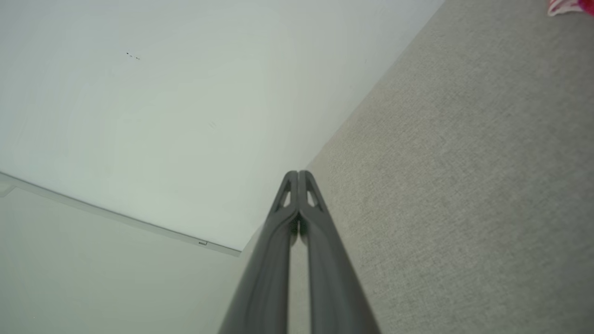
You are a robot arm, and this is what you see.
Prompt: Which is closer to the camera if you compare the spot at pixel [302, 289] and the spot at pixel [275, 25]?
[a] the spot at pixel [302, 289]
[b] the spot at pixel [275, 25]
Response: a

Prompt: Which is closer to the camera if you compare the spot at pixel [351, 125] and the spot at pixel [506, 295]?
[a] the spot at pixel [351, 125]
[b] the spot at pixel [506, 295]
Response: b

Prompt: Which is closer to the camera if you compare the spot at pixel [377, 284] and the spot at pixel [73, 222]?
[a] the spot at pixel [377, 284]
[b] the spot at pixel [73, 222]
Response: a

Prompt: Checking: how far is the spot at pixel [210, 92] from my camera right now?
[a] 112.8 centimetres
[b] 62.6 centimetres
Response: b

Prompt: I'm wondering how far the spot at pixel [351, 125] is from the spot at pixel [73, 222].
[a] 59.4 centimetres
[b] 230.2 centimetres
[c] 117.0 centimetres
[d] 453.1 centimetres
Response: c

